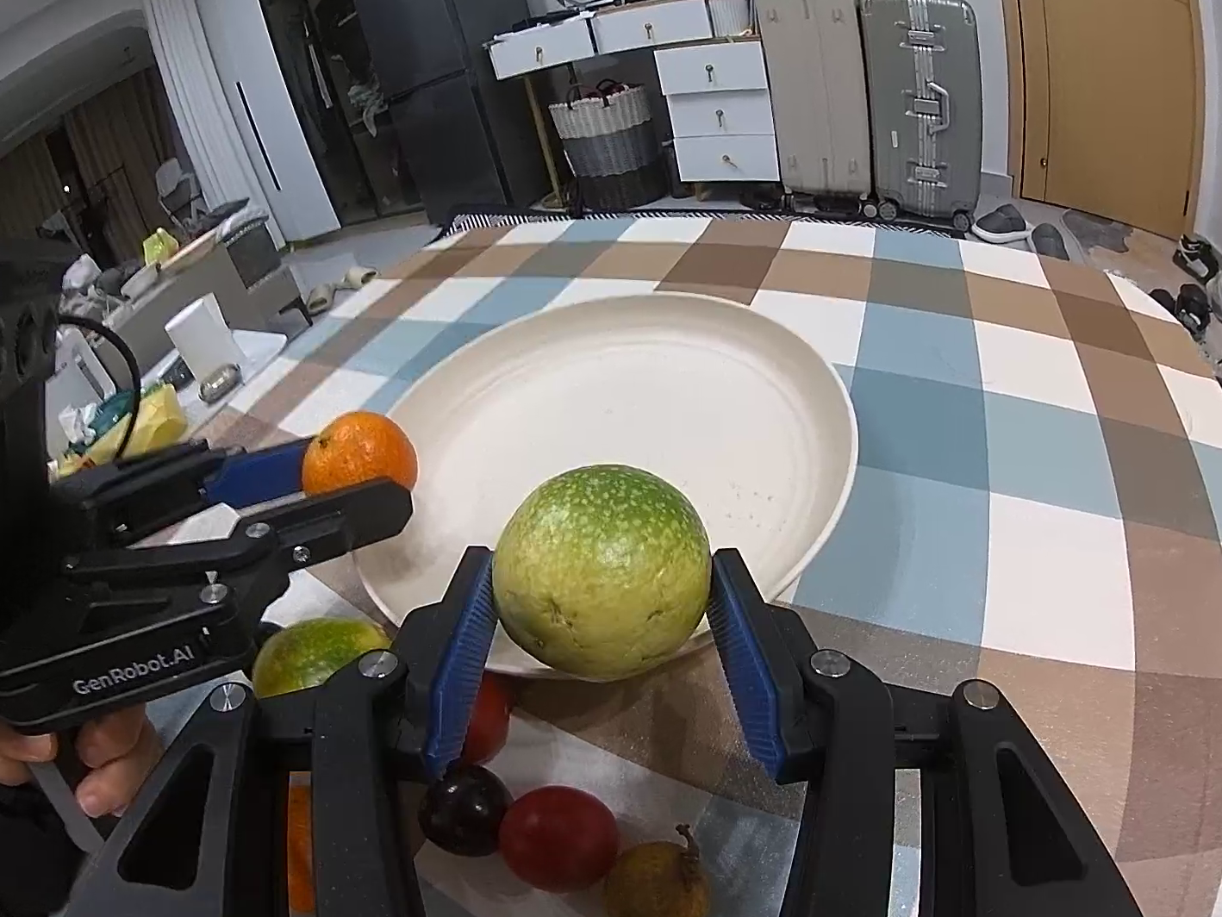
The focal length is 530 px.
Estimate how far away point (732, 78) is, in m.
1.305
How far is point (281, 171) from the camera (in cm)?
250.2
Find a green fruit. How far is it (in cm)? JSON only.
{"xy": [601, 569], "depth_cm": 9.6}
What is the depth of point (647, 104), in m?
1.604
